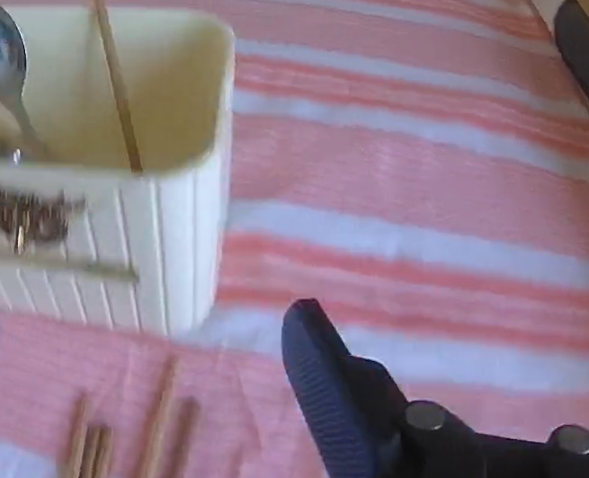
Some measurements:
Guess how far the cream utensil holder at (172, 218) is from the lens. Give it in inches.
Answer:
Looks like 8.6 in.
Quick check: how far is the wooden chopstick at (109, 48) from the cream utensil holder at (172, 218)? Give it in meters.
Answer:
Close to 0.128 m.
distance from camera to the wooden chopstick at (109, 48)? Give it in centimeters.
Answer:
Somewhere near 28.2 cm.
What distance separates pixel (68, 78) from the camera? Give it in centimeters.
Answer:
Its depth is about 28.7 cm.
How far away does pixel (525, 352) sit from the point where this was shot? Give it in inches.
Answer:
It's 12.4 in away.
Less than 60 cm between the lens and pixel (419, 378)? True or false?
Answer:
true
